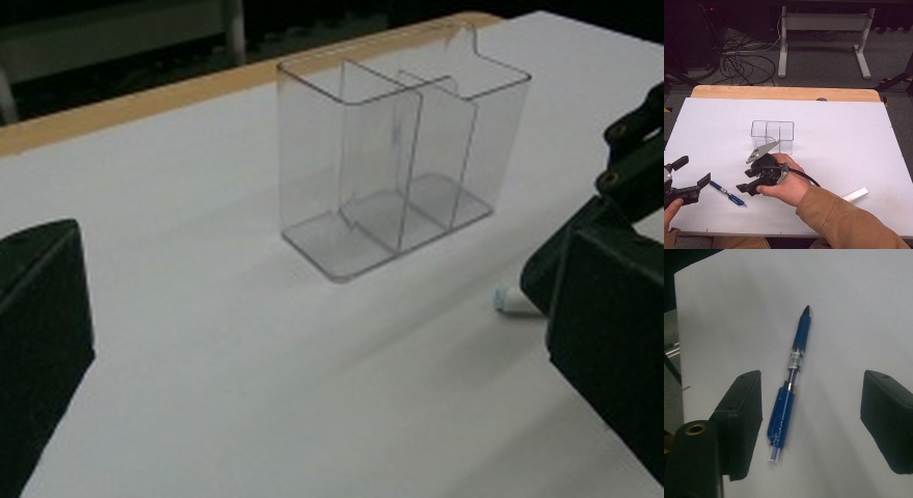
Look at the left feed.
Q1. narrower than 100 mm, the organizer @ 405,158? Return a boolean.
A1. false

